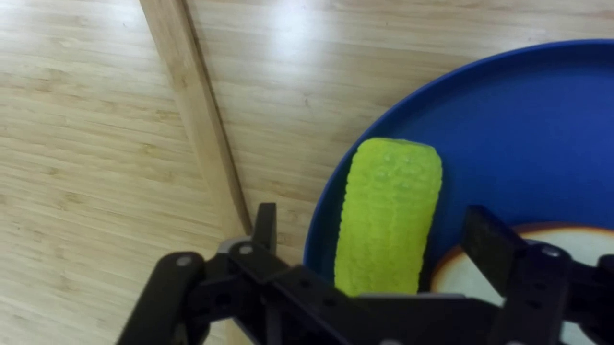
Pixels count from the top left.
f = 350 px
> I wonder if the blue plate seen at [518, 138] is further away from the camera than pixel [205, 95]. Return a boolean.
False
